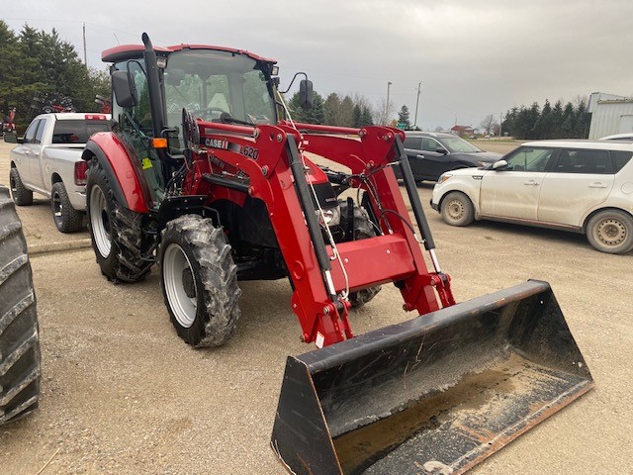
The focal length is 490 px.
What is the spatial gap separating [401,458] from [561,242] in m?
6.93

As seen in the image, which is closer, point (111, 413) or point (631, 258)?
point (111, 413)

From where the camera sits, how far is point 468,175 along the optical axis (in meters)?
9.42

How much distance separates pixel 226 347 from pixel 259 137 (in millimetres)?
1752

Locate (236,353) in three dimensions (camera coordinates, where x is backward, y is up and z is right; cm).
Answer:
(-394, -93, -64)

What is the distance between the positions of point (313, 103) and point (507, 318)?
128 inches

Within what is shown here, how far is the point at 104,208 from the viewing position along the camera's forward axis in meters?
5.55

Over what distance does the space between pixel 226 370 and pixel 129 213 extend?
208 cm

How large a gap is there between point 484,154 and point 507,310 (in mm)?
11325

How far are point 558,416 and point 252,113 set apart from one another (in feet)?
12.4

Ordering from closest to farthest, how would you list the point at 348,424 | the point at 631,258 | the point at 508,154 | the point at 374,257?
the point at 348,424 → the point at 374,257 → the point at 631,258 → the point at 508,154

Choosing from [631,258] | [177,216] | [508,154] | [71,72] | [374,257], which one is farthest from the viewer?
[71,72]

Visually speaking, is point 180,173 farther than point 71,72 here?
No

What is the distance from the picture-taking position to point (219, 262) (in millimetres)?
3590

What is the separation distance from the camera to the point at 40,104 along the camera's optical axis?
12422mm

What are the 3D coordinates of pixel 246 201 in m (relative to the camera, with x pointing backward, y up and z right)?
(-4.09, 0.30, -0.58)

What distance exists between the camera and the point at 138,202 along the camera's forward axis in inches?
183

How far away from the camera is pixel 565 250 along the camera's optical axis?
7.79 meters

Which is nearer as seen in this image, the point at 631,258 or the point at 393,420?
the point at 393,420

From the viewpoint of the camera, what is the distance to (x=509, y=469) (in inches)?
106

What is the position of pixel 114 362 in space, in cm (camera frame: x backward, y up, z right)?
(-370, -95, -153)

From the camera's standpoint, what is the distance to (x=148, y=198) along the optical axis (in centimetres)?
470

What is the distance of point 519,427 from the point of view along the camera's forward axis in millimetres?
2863
